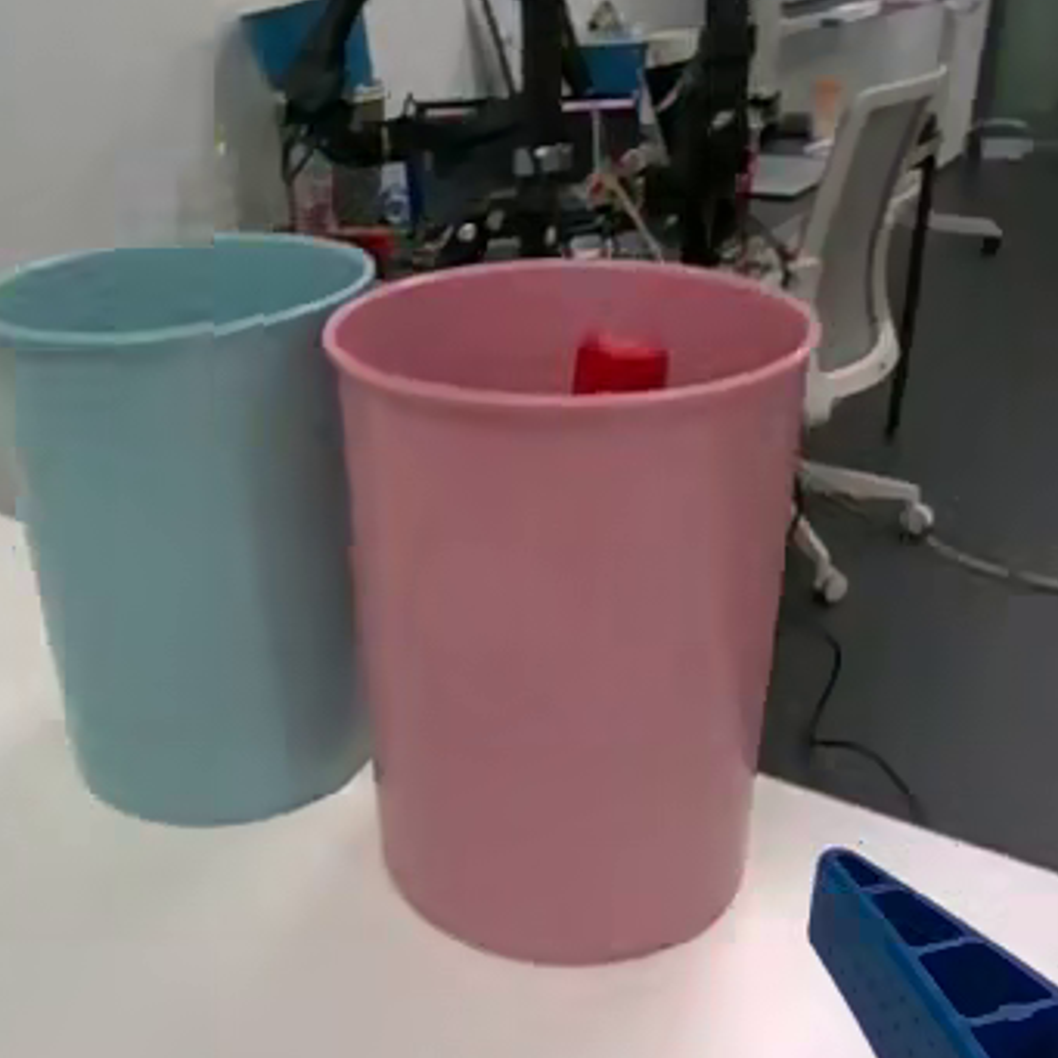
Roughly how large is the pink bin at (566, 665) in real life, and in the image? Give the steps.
Real size ≈ 26.5 cm
Edges: (569, 265), (569, 960)
Size in the image = 960 - 265 = 695 px
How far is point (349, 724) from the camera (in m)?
0.539
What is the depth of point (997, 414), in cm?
302.8
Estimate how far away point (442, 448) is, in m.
0.364
